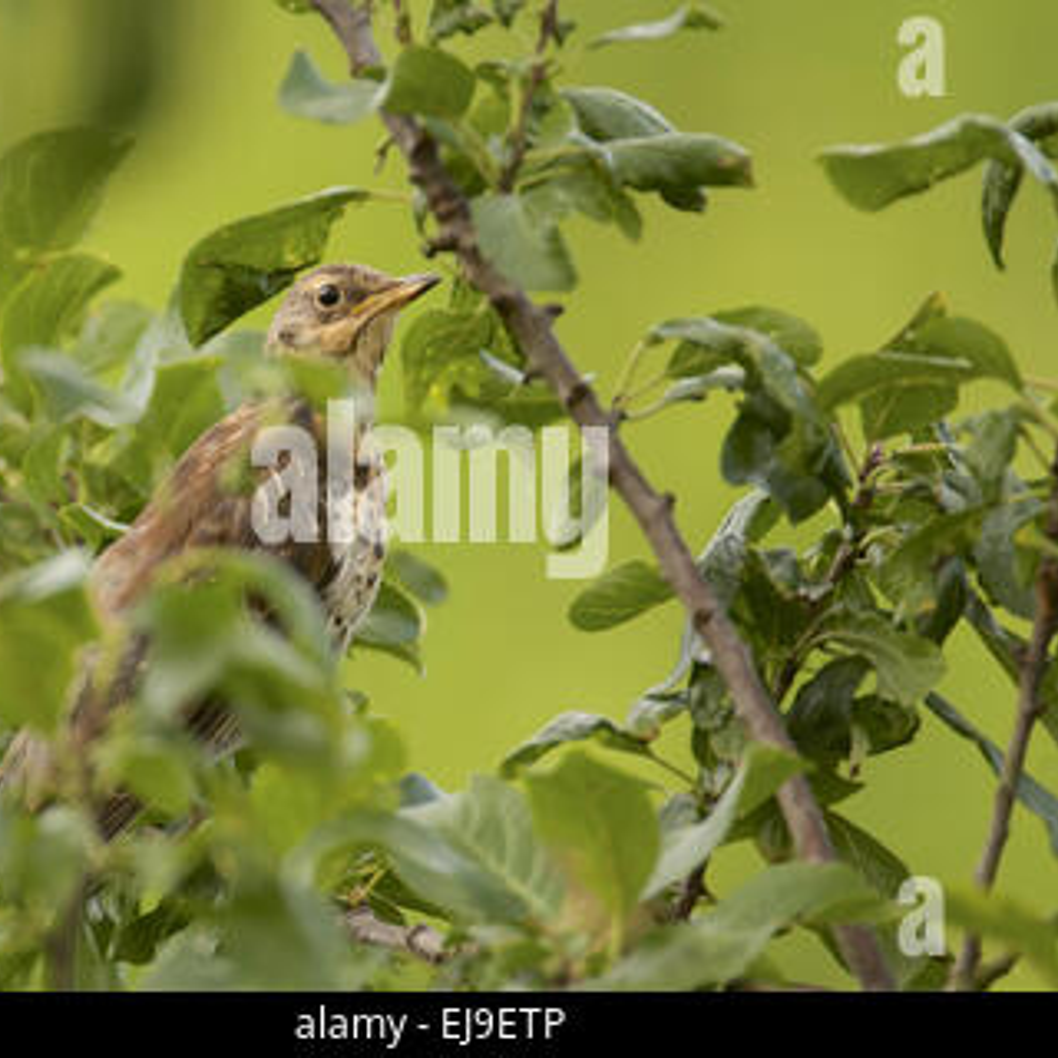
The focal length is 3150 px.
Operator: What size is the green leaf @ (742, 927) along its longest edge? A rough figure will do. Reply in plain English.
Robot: About 9cm, I think.
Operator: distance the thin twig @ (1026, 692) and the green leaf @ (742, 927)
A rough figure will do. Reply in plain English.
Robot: It's about 13cm.
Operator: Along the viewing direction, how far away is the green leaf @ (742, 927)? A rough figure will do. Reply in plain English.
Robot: Looks like 94cm.
